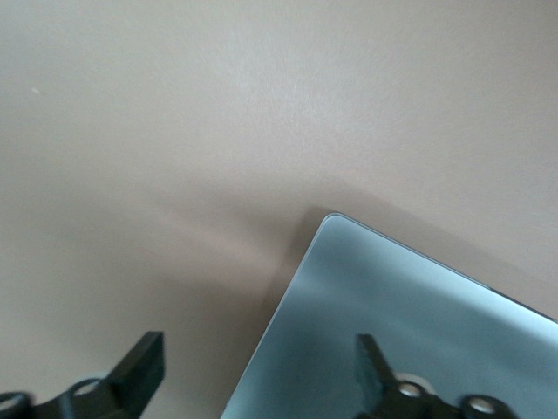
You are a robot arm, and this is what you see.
[request] please estimate depth for the spot at pixel 536,47
[reply] Approximately 21.1 centimetres.
[request] Say the depth of the spot at pixel 87,198.
[reply] Approximately 25.4 centimetres.
[request] Tell me the depth offset from the spot at pixel 222,67 to the spot at pixel 234,404.
[reply] Approximately 3.9 centimetres.
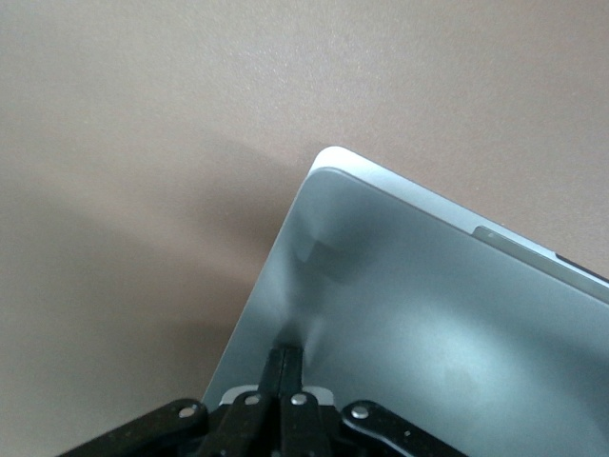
[request] please estimate depth for the spot at pixel 326,188
[reply] Approximately 17.6 centimetres.
[request] Say the depth of the spot at pixel 133,64.
[reply] Approximately 17.4 centimetres.
